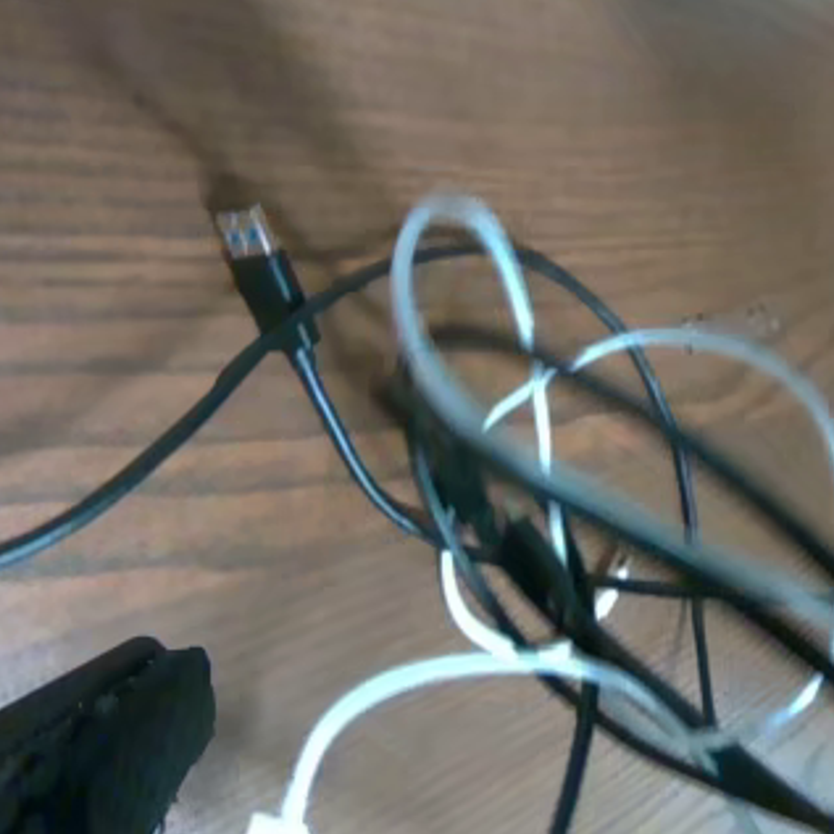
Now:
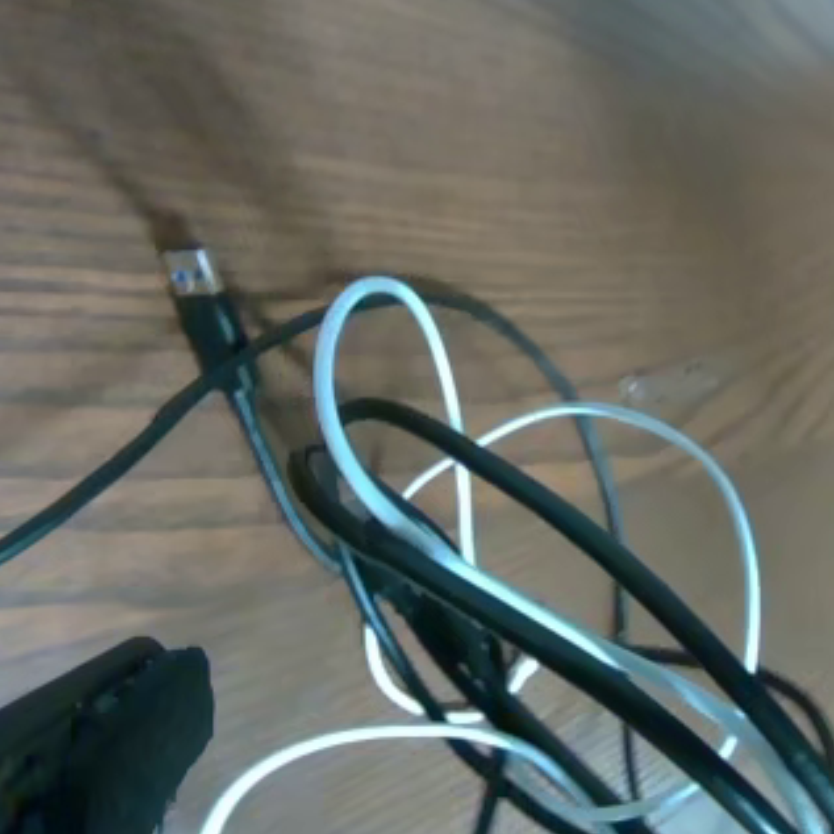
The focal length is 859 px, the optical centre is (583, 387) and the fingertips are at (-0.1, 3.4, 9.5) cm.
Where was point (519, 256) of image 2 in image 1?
[572, 203]
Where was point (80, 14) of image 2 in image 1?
out of view
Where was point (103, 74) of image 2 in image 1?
[148, 39]
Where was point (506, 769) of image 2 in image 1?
[598, 701]
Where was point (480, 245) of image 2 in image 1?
[531, 194]
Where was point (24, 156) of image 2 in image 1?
[74, 126]
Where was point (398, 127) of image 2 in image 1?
[442, 77]
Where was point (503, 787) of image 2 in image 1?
[596, 719]
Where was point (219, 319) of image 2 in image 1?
[276, 278]
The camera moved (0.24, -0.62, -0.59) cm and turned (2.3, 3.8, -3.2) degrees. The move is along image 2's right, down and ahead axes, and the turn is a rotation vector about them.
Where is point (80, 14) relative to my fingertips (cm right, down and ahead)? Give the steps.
In image 1: out of view, so can't triangulate
Depth by eye ≈ 21.1 cm
Right of the camera ≈ -12.5 cm
Down from the camera ≈ -9.3 cm
Offset = (right, down, depth) - fingertips = (-12.5, -9.3, 21.1) - (-0.1, 3.4, 9.5) = (-12.4, -12.7, 11.6) cm
Between the fingers? no
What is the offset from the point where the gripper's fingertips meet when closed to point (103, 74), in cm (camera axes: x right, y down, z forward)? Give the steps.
In image 1: (148, 39)
Lens distortion: small
Corrected for the turn = (148, 39) rotated by (-2.3, -3.8, 3.2) degrees = (102, 41)
Disparity in y = 41 - 74 = -33 px
Pixels from centre = 41 - 387 = -346 px
Depth = (focal length · move down - pixels from centre · move ahead) / disparity = (859 · (-0.62) - (-346) · (-0.59)) / (-33) = (-532.58 - 204.14) / (-33) = -736.72 / (-33) = 22.3 cm
Right of the camera ≈ -12.6 cm
Down from the camera ≈ -8.2 cm
Offset = (right, down, depth) - fingertips = (-12.6, -8.2, 22.3) - (-0.1, 3.4, 9.5) = (-12.5, -11.6, 12.8) cm
Between the fingers? no
